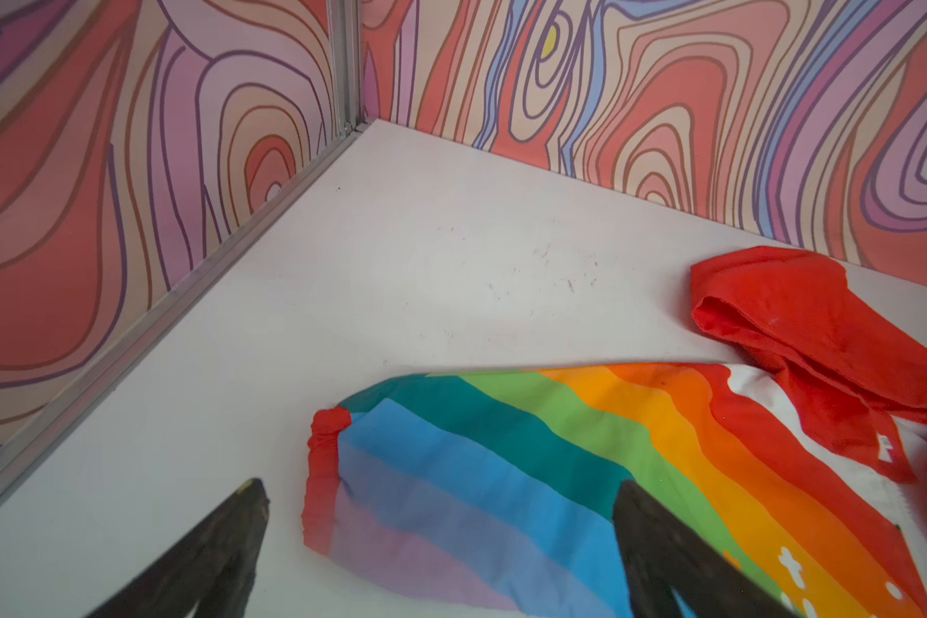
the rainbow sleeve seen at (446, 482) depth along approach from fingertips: 0.088m
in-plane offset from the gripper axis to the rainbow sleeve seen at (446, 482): 0.009m right, then 0.108m down
